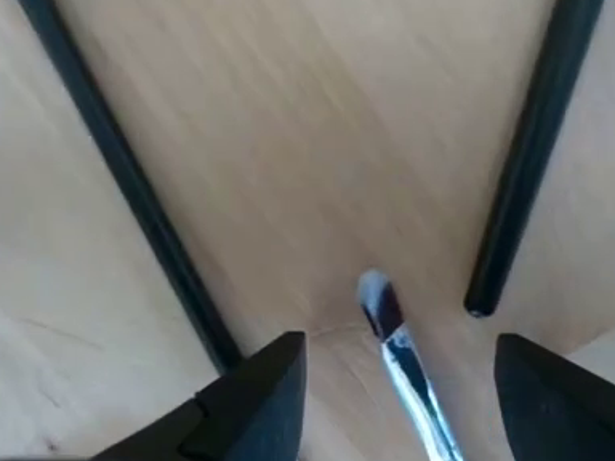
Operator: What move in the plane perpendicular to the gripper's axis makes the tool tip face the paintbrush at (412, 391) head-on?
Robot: Right by 0.002 m, down by 0.011 m.
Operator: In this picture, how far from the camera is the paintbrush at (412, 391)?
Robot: 0.116 m.
